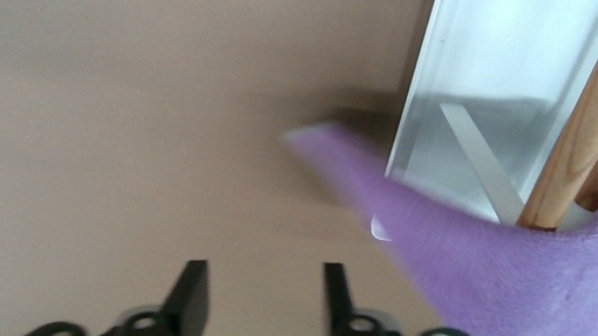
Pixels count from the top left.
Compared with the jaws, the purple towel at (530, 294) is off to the right.
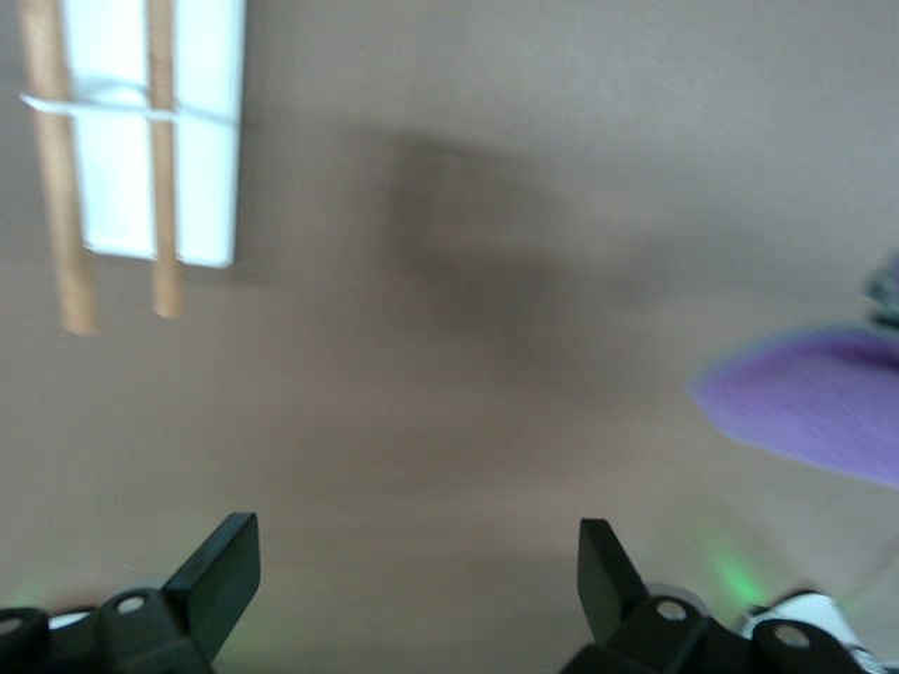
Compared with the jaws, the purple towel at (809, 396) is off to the right.
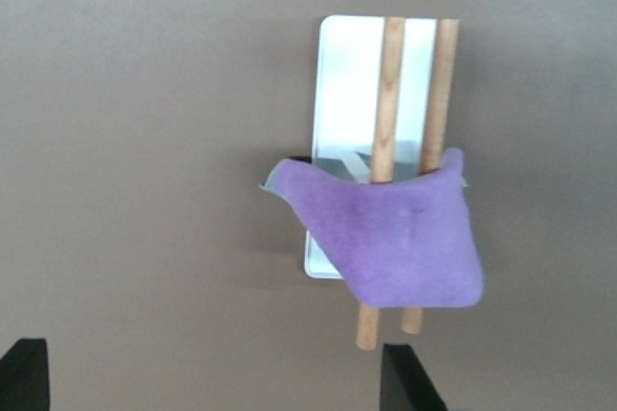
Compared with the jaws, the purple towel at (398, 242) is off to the right.
